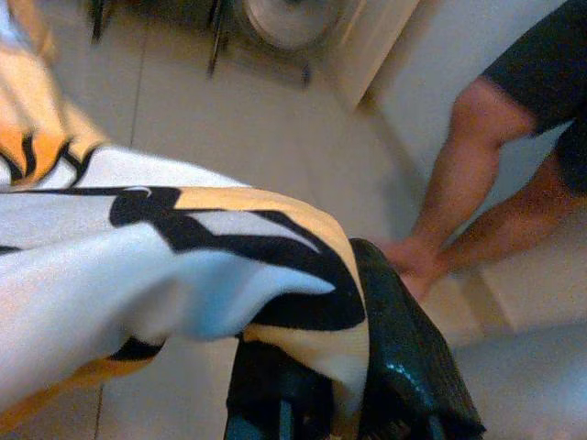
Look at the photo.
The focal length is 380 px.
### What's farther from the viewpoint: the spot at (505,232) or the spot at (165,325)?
The spot at (505,232)

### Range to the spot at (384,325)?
6.3 cm

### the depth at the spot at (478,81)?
78.0 cm

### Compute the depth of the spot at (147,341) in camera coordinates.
6.5 cm

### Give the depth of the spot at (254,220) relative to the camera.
6.3 cm

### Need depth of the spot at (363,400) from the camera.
6.0 cm

